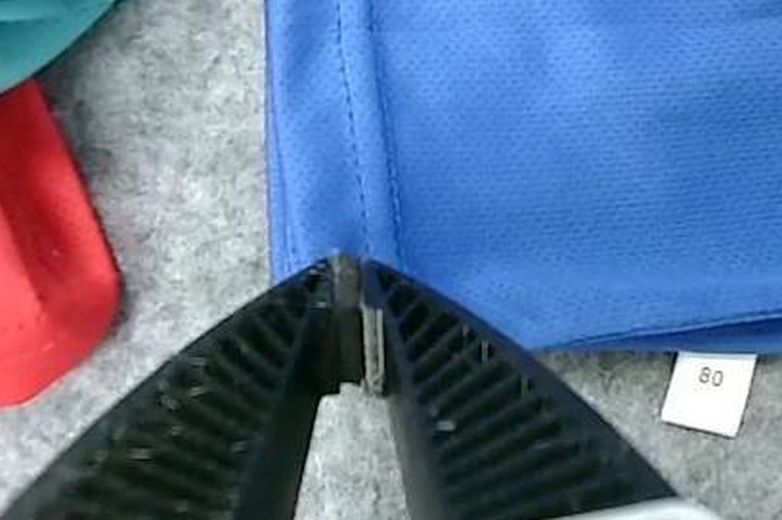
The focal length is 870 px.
the small white tag_width ... 0.5 in
the small white tag observed depth ... 6.0 in
